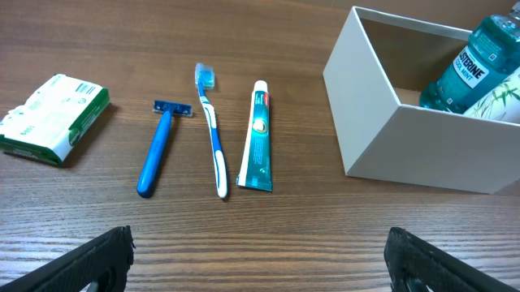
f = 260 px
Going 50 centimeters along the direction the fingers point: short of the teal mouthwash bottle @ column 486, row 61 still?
no
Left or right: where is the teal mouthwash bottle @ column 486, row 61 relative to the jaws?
I'd say right.
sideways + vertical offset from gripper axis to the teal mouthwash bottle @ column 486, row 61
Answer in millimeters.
It's 251 millimeters to the right and 30 millimeters up in the gripper's frame.
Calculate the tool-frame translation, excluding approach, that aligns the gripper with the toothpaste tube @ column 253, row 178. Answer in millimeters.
Aligning the claw with the toothpaste tube @ column 253, row 178 in the gripper's frame takes 6 millimeters to the left and 66 millimeters down.
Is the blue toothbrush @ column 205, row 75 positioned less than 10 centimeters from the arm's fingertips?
no
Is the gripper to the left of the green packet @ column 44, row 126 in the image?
no
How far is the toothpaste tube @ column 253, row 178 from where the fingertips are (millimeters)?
About 158 millimeters straight-line.
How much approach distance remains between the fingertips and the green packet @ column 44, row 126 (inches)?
Still 5.5 inches.
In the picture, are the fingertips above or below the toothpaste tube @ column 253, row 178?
In the picture, the fingertips are below the toothpaste tube @ column 253, row 178.
